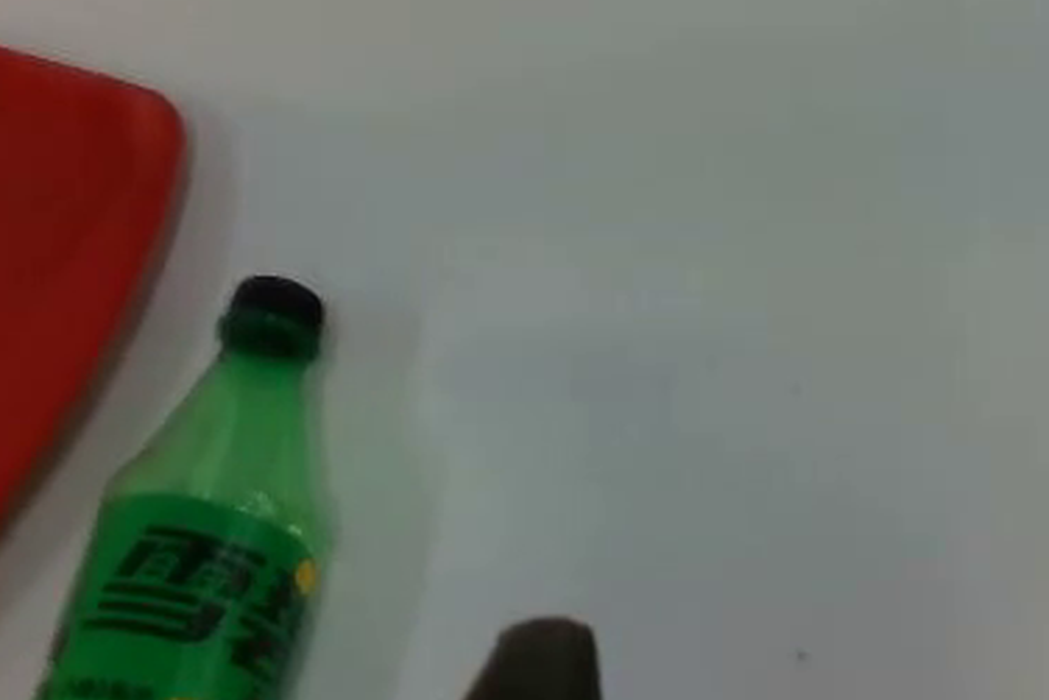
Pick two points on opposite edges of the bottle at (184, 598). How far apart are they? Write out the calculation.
Actual span ≈ 6.0 cm
Edge pixels: (80, 569), (301, 631)
Span in pixels = sqrt((301 - 80)^2 + (631 - 569)^2) = 230 px
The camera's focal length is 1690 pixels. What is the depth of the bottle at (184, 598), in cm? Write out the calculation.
Distance = focal length * actual span / span in pixels = 1690 * 6.0 / 230 = 44.1 cm
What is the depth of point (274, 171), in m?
0.60
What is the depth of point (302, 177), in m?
0.60
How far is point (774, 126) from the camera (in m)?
0.60
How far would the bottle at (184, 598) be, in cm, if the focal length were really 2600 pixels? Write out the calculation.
Distance = focal length * actual span / span in pixels = 2600 * 6.0 / 230 = 67.8 cm
